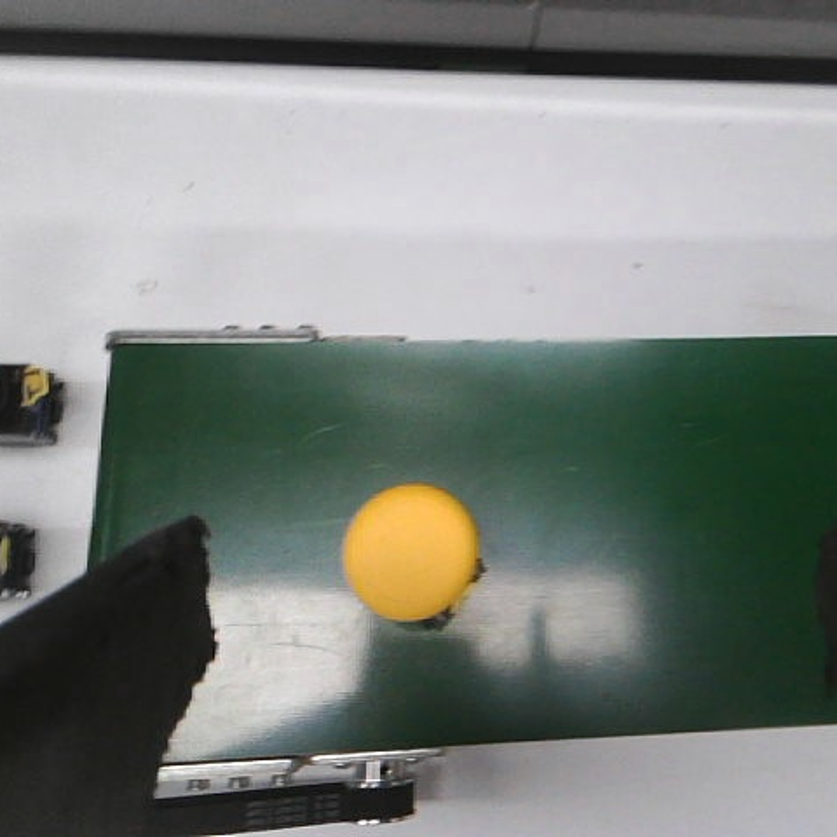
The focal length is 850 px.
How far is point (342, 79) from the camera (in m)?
0.433
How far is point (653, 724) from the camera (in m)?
0.298
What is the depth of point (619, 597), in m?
0.309
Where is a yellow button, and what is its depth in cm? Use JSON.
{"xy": [410, 544], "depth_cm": 23.9}
